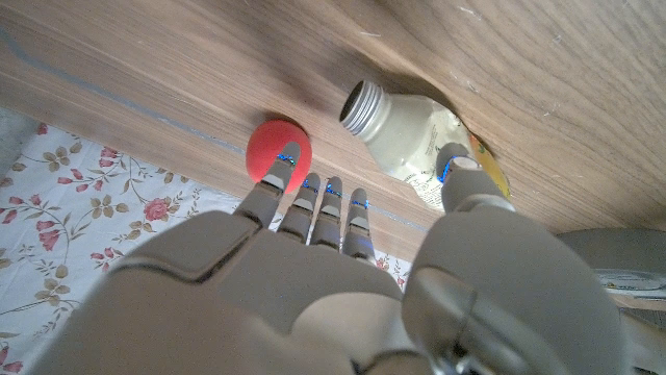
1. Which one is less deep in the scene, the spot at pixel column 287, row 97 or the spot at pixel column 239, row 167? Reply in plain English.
Of the spot at pixel column 287, row 97 and the spot at pixel column 239, row 167, the shallower in depth is the spot at pixel column 287, row 97.
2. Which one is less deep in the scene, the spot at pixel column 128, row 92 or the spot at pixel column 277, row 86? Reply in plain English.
Of the spot at pixel column 128, row 92 and the spot at pixel column 277, row 86, the shallower in depth is the spot at pixel column 277, row 86.
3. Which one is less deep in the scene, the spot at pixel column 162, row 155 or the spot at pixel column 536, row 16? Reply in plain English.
Of the spot at pixel column 162, row 155 and the spot at pixel column 536, row 16, the shallower in depth is the spot at pixel column 536, row 16.
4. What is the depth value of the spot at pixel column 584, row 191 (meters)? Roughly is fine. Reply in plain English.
Judging by eye, the spot at pixel column 584, row 191 is 0.25 m from the camera.
